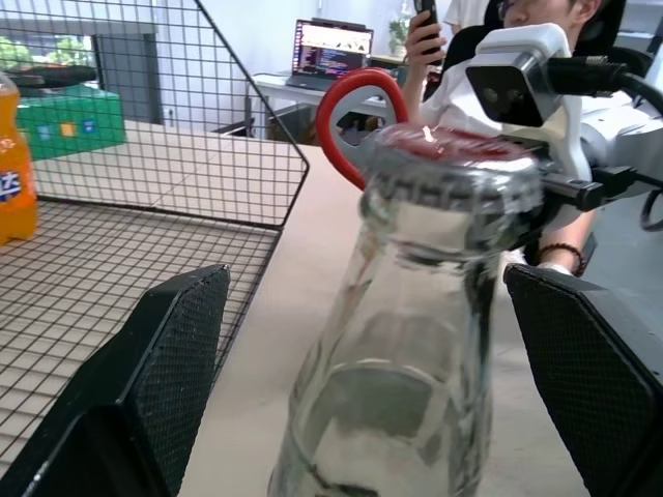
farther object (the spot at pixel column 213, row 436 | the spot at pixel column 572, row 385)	The spot at pixel column 213, row 436.
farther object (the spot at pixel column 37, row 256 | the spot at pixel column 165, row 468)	The spot at pixel column 37, row 256.
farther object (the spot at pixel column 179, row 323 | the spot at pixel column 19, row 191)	The spot at pixel column 19, row 191.
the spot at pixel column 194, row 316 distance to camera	7.7 centimeters.
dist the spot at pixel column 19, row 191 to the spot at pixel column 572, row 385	40.4 centimeters.
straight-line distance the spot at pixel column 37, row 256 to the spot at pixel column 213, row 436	24.1 centimeters.
